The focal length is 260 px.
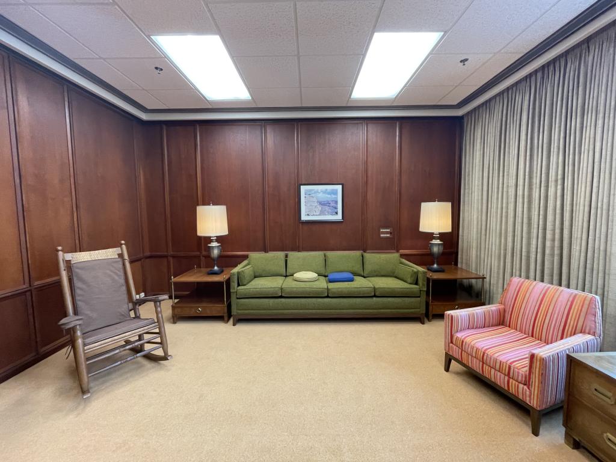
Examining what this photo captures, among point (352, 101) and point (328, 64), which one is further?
point (352, 101)

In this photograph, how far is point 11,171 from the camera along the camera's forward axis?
2354mm

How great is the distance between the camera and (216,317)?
362 cm

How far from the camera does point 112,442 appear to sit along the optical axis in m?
1.65

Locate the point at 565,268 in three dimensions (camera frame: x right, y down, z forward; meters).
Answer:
(2.42, 0.35, 2.49)

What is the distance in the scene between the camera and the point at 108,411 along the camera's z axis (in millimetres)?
1909

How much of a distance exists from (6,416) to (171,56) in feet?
10.5

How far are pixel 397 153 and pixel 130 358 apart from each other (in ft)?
13.6

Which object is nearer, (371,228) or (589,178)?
(589,178)

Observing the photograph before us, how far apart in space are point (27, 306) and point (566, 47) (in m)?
5.41

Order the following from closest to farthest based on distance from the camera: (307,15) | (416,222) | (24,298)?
(307,15) → (24,298) → (416,222)

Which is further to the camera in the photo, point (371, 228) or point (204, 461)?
point (371, 228)

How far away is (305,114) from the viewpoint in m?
3.98

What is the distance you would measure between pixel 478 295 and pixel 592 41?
2.85 metres

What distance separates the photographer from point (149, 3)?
1918 millimetres

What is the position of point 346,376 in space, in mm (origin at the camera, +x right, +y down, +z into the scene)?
(329, 1256, 2277)

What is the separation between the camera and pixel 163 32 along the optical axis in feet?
7.30

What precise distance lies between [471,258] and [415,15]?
10.3ft

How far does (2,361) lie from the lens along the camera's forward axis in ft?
7.41

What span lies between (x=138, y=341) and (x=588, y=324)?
11.5ft

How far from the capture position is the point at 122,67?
277 centimetres

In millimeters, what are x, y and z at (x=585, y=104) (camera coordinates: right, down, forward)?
(2438, -1107, 2322)

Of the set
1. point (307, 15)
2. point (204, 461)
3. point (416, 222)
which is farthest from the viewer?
point (416, 222)
